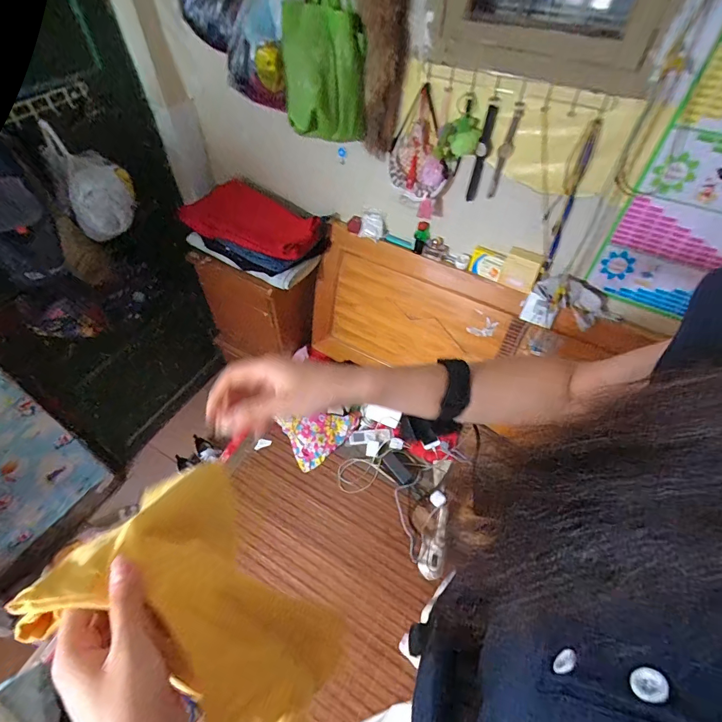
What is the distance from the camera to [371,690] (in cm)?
106.1

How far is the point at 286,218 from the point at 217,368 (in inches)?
32.22

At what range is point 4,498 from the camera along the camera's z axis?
1318 millimetres

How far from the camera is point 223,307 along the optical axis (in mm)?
1539

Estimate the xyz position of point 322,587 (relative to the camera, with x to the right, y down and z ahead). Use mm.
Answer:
(-118, 688, 1212)

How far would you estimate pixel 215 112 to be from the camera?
1345 millimetres

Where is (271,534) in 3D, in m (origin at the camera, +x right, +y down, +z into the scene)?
(-0.293, 0.566, 1.303)

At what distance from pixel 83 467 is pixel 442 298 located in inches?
59.50

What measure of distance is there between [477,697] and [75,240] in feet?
5.119

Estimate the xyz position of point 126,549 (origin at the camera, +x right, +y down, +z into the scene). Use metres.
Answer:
(-0.177, 0.143, 0.303)

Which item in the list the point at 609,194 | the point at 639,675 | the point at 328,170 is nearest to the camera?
the point at 639,675

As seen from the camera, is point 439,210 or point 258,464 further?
point 258,464

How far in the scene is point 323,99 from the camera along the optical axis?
1029 millimetres

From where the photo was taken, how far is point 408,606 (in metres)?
1.190

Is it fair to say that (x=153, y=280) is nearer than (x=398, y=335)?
No

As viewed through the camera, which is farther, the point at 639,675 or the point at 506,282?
the point at 506,282

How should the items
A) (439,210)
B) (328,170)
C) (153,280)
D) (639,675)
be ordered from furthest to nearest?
(153,280), (328,170), (439,210), (639,675)

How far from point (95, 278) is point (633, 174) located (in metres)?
1.602

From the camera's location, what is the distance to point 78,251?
132.1cm

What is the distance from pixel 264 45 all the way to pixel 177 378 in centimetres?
131.7

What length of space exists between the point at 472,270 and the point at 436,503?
0.759m

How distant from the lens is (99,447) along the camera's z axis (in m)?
1.686

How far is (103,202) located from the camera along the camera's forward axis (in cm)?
113.6
